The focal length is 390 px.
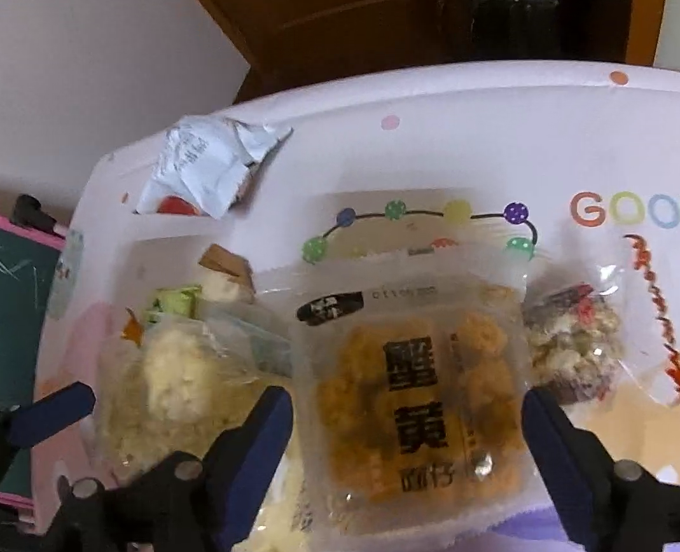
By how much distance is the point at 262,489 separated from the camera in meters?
0.087

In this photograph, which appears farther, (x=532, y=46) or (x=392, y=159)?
(x=532, y=46)

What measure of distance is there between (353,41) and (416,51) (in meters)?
0.247

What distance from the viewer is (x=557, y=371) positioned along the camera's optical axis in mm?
127

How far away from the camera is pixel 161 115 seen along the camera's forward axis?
1.115 m

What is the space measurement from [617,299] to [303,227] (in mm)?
181

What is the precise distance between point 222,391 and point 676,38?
76.6 centimetres

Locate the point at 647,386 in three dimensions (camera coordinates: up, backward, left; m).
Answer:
(-0.050, -0.127, -0.134)

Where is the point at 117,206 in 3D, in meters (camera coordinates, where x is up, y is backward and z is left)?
(0.076, -0.373, 0.247)

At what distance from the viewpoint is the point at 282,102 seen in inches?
11.67

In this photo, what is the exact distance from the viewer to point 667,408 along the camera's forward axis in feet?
0.390

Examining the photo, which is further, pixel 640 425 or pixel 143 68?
pixel 143 68

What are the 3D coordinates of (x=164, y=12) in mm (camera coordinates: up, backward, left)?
(890, -1012, 647)

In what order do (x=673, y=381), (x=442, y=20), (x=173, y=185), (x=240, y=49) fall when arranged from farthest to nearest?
(x=240, y=49)
(x=442, y=20)
(x=173, y=185)
(x=673, y=381)

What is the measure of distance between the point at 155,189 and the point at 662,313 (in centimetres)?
31.4

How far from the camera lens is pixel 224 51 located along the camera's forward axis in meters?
1.312

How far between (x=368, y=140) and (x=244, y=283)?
11.9cm

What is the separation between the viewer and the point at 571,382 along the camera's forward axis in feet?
0.408

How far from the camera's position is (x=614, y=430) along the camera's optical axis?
0.128 meters

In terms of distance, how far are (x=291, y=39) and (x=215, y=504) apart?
1595mm

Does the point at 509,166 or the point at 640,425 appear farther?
the point at 509,166

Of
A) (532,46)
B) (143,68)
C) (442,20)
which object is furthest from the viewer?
(442,20)

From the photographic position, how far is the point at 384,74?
25.7cm
